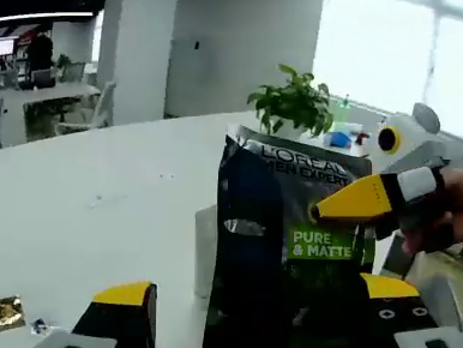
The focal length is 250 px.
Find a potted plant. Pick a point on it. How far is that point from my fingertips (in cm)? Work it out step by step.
Where the fingertips would meet: pixel (242, 262), depth ≈ 12.4 cm
Potted plant: pixel (292, 109), depth ≈ 103.9 cm
Ahead = object depth - fingertip depth = 103.9 - 12.4 = 91.5 cm
Right of the fingertips ≈ 18.8 cm
Down from the fingertips ≈ -27.8 cm
Distance = sqrt(ahead^2 + right^2 + down^2) = sqrt(91.5^2 + 18.8^2 + (-27.8)^2) = 97.5 cm
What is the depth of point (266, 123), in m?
1.102
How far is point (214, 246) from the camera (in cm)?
29.5
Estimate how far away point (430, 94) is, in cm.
183.7
